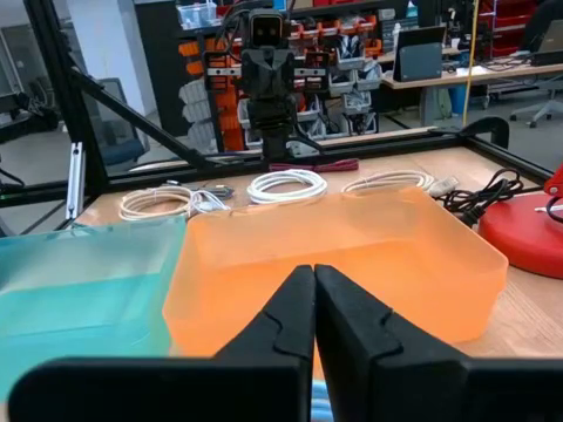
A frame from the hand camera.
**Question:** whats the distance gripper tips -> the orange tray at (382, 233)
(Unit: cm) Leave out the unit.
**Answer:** 36.2

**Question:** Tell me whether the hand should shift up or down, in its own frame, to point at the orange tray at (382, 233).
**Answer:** down

